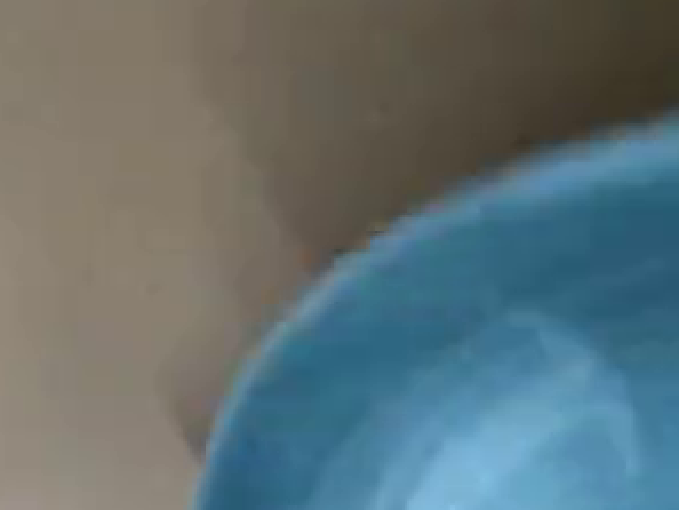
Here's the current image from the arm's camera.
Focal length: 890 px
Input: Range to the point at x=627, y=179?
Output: 9.0 cm
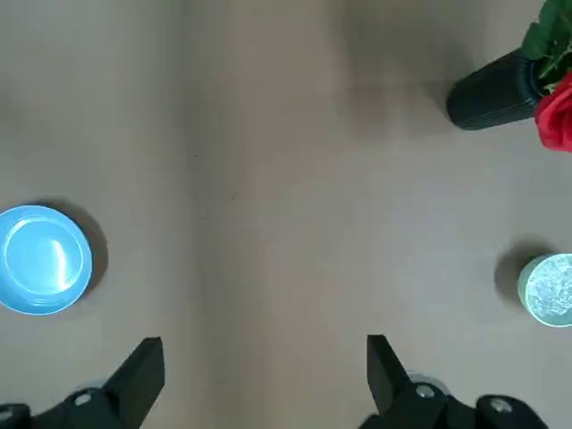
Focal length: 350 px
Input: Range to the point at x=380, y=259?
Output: 64.9 cm
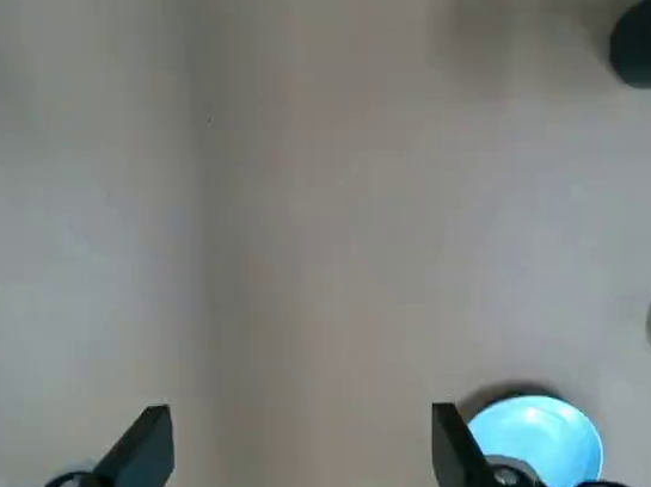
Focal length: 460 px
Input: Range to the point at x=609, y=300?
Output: 56.9 cm
